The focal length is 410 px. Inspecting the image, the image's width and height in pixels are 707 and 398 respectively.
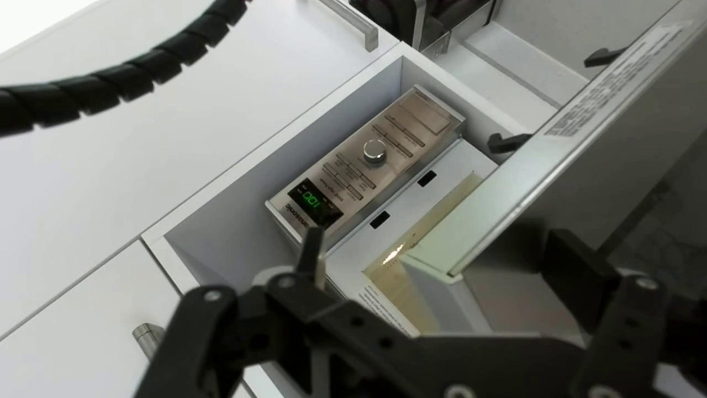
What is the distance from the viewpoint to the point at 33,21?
0.66m

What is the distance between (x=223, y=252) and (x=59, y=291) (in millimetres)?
177

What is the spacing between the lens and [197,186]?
0.49m

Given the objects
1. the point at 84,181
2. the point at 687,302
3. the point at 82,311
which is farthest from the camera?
the point at 84,181

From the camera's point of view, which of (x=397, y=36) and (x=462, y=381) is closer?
(x=462, y=381)

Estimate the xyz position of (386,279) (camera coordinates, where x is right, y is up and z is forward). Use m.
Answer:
(0.035, -0.090, 0.465)

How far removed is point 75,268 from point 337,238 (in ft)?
0.97

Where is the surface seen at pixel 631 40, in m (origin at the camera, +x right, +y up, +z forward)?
(0.560, 0.329, 0.828)

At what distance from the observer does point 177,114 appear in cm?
54.2

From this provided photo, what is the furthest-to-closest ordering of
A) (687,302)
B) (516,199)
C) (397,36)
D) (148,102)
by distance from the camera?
(397,36) > (148,102) > (516,199) > (687,302)

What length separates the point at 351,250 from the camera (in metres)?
0.47

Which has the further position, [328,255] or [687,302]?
[328,255]

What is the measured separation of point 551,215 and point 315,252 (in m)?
0.09

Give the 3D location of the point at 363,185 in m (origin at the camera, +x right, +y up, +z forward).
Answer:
(0.009, 0.019, 0.484)

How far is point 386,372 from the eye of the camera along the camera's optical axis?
77 mm

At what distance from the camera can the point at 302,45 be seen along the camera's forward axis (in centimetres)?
58.9

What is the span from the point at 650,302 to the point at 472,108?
0.43 m

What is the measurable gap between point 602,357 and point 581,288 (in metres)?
0.06

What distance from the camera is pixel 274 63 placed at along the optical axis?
0.57 metres

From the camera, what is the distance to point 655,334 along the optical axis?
89 mm

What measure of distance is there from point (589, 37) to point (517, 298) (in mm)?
948

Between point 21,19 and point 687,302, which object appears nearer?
point 687,302

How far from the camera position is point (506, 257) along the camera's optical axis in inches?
5.80
